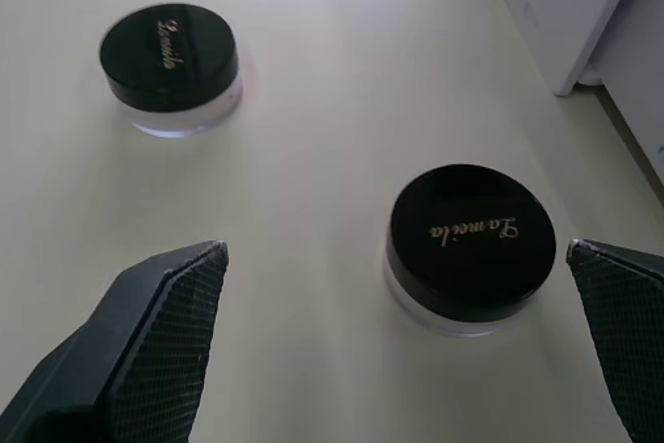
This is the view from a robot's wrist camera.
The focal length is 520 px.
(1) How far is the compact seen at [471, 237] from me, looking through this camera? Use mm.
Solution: I'd estimate 153 millimeters.
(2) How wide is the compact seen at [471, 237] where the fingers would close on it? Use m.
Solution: About 0.053 meters across.
